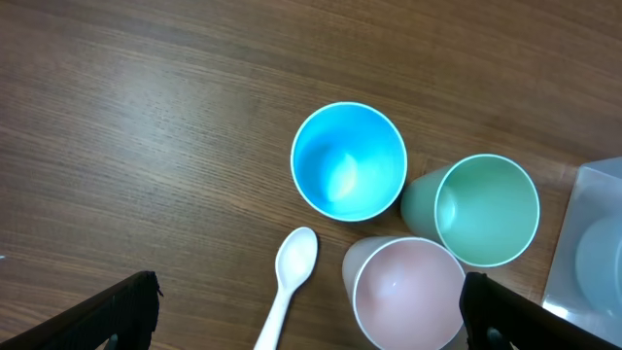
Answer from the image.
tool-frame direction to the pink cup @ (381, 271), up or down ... Down
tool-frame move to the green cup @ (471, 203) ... 5.5 inches to the right, 2.8 inches down, 6.5 inches forward
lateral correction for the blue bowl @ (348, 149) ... 1.3 inches to the right
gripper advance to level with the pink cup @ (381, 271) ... 5.5 inches
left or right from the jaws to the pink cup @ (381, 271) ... Right
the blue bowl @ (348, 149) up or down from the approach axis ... Down
